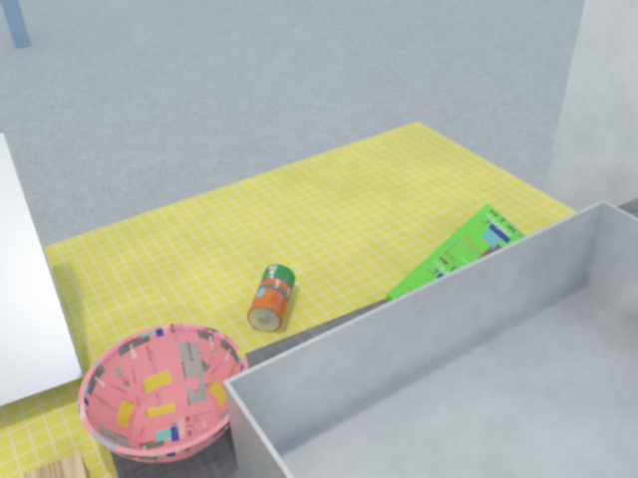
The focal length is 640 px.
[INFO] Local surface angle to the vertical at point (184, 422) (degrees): 90°
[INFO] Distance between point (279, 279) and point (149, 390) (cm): 12.5 centimetres
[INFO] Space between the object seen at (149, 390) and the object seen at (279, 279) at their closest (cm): 4.6 centimetres
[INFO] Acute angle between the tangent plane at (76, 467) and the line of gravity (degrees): 90°
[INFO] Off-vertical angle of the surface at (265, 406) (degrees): 0°
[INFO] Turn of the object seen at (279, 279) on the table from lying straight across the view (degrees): 79°
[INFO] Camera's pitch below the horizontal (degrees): 37°
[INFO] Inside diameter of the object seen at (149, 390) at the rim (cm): 9.6 centimetres
